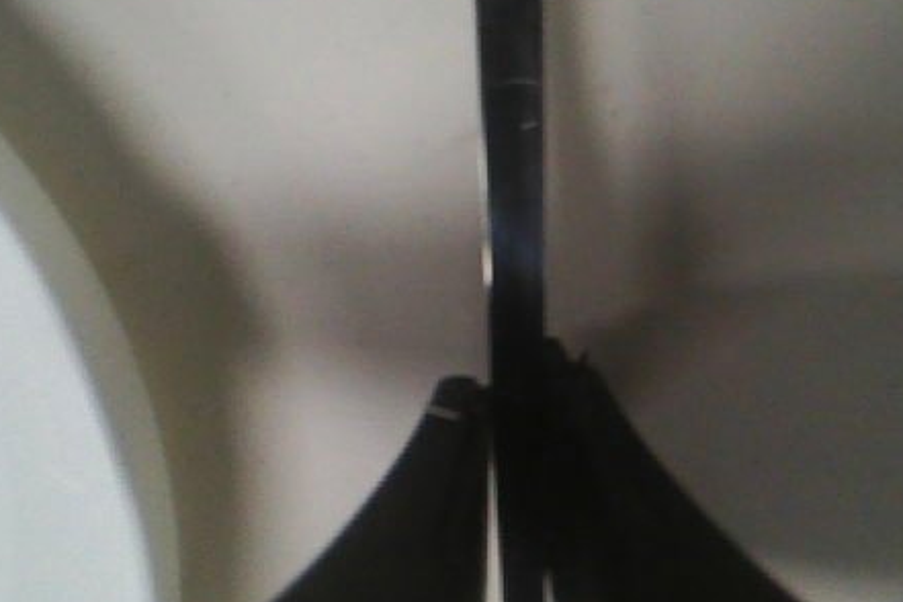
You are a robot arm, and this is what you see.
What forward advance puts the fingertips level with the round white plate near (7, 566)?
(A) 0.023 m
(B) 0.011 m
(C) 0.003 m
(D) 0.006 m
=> (A)
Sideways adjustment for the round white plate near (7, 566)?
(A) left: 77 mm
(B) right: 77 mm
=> (A)
